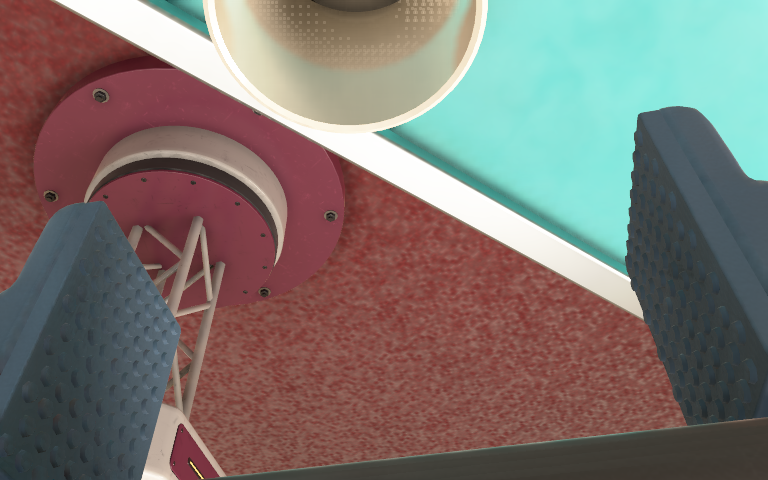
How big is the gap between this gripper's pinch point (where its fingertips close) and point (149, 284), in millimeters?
47

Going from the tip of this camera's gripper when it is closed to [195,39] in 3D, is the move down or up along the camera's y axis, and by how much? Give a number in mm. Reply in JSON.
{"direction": "up", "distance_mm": 89}

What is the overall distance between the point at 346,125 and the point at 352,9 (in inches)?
3.51

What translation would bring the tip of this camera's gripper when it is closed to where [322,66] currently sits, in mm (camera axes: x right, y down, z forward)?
(-23, -67, 133)

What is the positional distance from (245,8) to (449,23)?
7.4 cm

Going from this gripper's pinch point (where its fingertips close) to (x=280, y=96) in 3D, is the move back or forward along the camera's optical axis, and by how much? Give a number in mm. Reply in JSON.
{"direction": "forward", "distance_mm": 105}

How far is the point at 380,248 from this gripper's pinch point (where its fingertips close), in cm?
126.5

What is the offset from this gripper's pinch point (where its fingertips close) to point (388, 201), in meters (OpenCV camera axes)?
(0.010, -0.074, 1.181)

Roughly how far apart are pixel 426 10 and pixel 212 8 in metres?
0.098

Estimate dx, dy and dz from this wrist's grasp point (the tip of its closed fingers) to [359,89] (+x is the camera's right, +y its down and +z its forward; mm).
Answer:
(-8, -56, 124)

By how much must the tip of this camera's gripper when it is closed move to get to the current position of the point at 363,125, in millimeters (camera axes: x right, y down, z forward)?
(-6, -39, 107)

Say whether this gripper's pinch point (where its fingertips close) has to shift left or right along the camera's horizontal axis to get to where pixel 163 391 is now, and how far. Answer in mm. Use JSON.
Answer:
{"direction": "left", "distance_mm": 43}

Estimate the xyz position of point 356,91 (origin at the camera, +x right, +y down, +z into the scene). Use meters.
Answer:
(-0.010, -0.056, 0.254)

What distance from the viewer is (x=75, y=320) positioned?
11.0cm

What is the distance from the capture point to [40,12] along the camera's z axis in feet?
3.449

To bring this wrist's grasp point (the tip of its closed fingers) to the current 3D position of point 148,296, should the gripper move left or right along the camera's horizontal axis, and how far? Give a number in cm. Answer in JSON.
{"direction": "left", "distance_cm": 4.6}

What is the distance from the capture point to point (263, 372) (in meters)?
1.678

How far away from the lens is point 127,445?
12.0 centimetres

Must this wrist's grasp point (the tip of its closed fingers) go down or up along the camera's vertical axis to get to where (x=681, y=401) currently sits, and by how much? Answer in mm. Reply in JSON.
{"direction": "down", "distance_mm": 28}

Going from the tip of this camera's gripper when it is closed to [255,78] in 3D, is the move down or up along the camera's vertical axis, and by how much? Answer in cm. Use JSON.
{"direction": "up", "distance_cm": 5.4}
